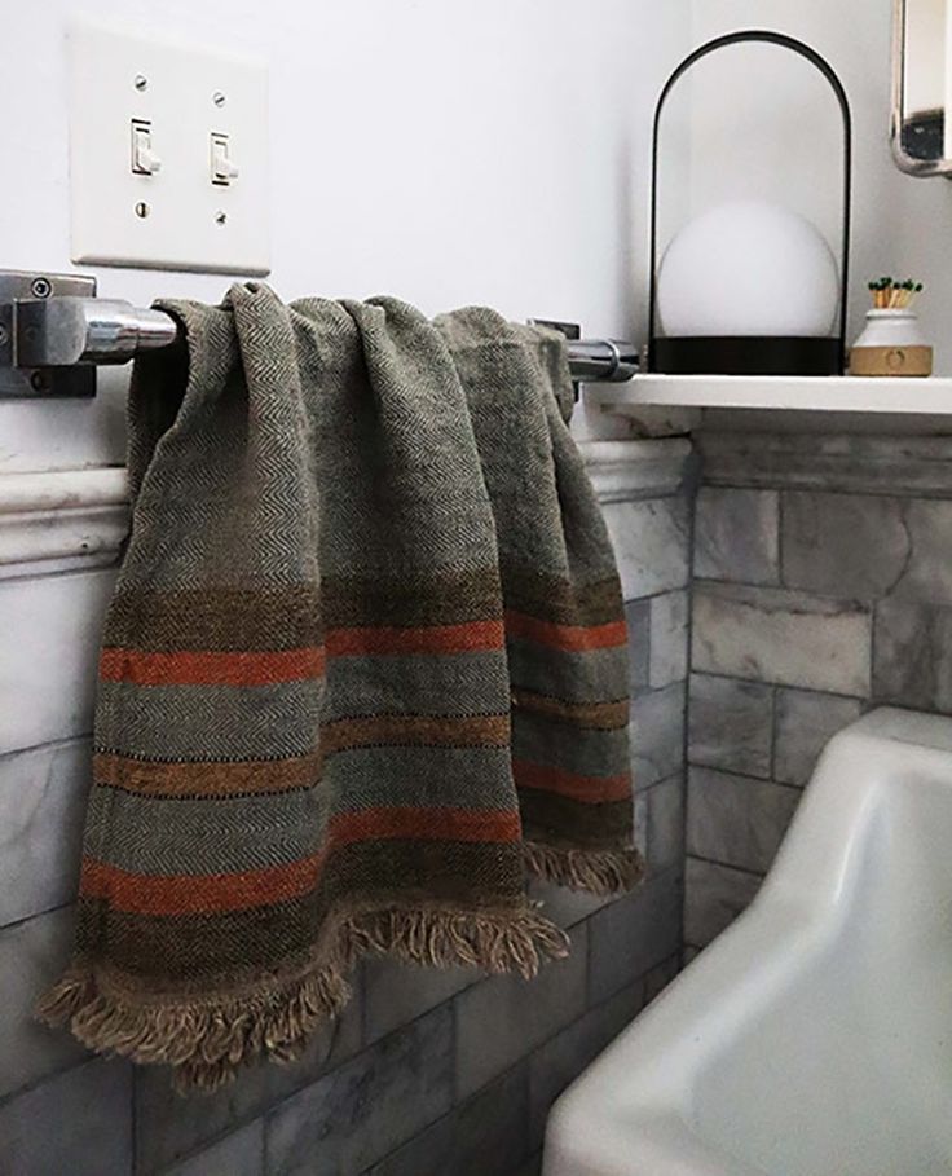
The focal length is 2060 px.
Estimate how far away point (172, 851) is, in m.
1.003
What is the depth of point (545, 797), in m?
1.215
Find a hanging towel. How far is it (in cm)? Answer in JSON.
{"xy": [344, 679], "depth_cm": 110.7}
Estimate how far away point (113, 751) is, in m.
1.022
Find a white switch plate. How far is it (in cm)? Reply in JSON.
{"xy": [180, 149], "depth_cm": 108.4}
